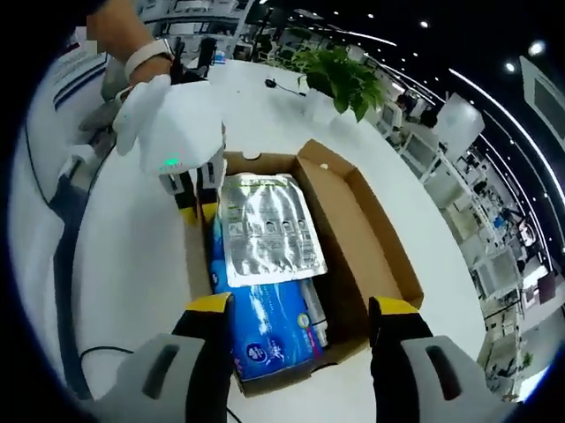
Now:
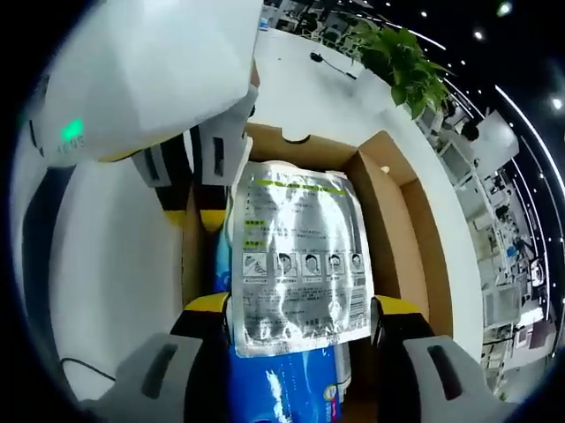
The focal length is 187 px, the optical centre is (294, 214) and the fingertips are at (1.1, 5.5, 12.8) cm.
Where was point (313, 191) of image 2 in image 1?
[268, 186]
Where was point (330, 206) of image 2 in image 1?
[280, 194]
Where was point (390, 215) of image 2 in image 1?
[326, 194]
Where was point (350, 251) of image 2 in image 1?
[297, 218]
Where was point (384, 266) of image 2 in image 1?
[324, 228]
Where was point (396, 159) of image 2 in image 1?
[330, 157]
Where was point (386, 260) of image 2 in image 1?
[325, 224]
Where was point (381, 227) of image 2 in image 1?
[317, 203]
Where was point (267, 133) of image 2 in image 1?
[234, 156]
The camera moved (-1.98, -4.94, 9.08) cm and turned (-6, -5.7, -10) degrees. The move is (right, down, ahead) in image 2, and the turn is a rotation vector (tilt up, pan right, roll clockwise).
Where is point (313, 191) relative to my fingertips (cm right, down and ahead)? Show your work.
Match in image 1: (268, 186)
Lens distortion: small
Corrected for the turn = (268, 186) rotated by (6, 5.7, 10) degrees = (293, 163)
Disparity in y = 163 - 191 = -28 px
Pixels from centre = 163 - 214 = -51 px
Depth = (focal length * move down - pixels from centre * move ahead) / disparity = (187 * (-4.94) - (-51) * 9.08) / (-28) = (-923.78 - (-463.08)) / (-28) = -460.7 / (-28) = 16.5 cm
Right of the camera = (x - centre x) * depth / focal length = (313 - 294) * 16.5 / 187 = 1.7 cm
Down from the camera = (y - centre y) * depth / focal length = (191 - 214) * 16.5 / 187 = -2.0 cm
From the fingertips = (right, down, depth) - fingertips = (1.7, -2.0, 16.5) - (1.1, 5.5, 12.8) = (0.6, -7.5, 3.7) cm
Between the fingers? no
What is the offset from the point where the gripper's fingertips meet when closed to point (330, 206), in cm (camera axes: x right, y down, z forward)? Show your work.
Match in image 1: (280, 194)
Lens distortion: small
Corrected for the turn = (280, 194) rotated by (6, 5.7, 10) degrees = (304, 173)
Disparity in y = 173 - 206 = -33 px
Pixels from centre = 173 - 214 = -41 px
Depth = (focal length * move down - pixels from centre * move ahead) / disparity = (187 * (-4.94) - (-41) * 9.08) / (-33) = (-923.78 - (-372.28)) / (-33) = -551.5 / (-33) = 16.7 cm
Right of the camera = (x - centre x) * depth / focal length = (330 - 294) * 16.7 / 187 = 3.2 cm
Down from the camera = (y - centre y) * depth / focal length = (206 - 214) * 16.7 / 187 = -0.7 cm
From the fingertips = (right, down, depth) - fingertips = (3.2, -0.7, 16.7) - (1.1, 5.5, 12.8) = (2.1, -6.2, 3.9) cm
Between the fingers? no
